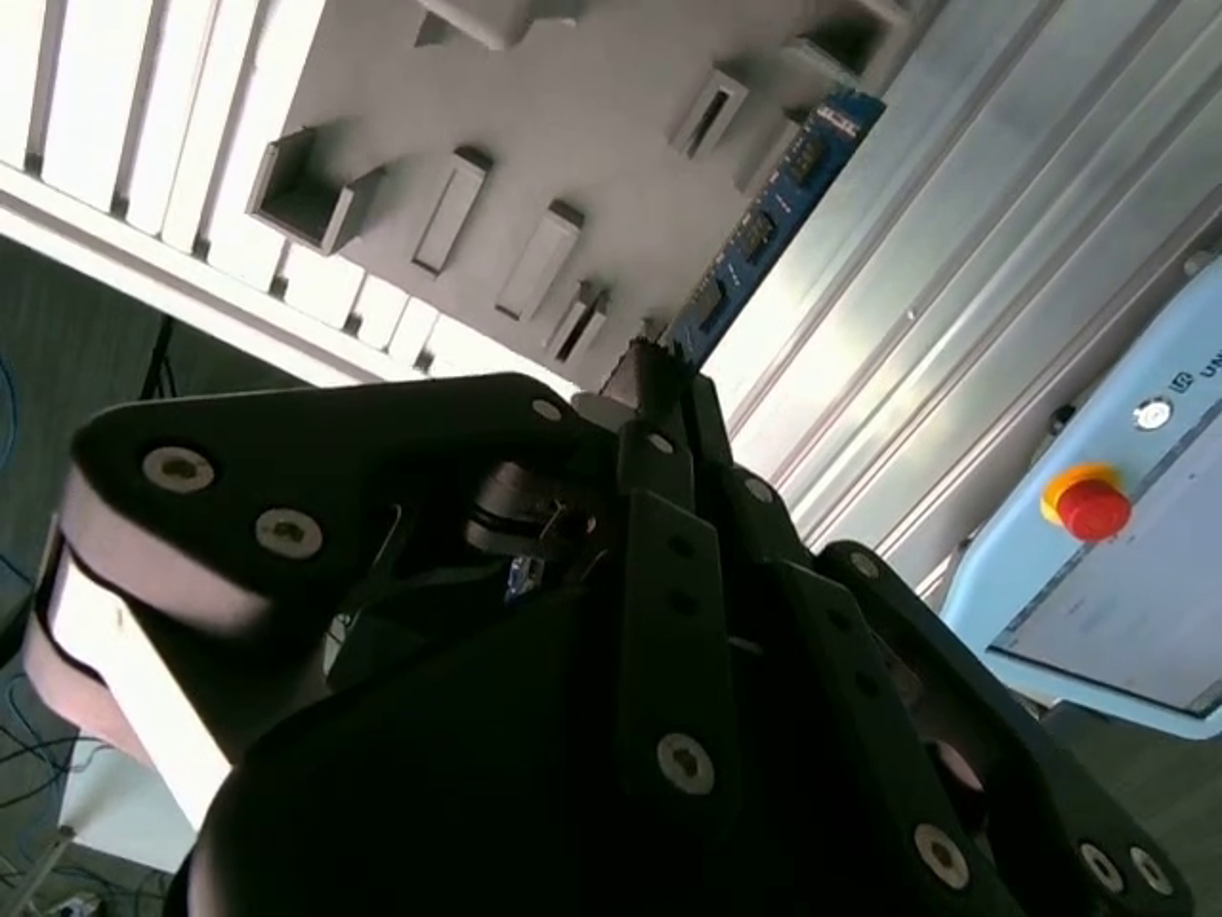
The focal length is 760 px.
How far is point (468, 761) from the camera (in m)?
0.065
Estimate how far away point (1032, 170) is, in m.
0.330
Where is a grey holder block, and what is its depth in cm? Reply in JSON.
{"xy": [316, 214], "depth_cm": 33.3}
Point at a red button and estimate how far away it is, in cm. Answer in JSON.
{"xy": [1093, 511], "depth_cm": 34.9}
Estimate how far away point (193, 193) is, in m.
0.353
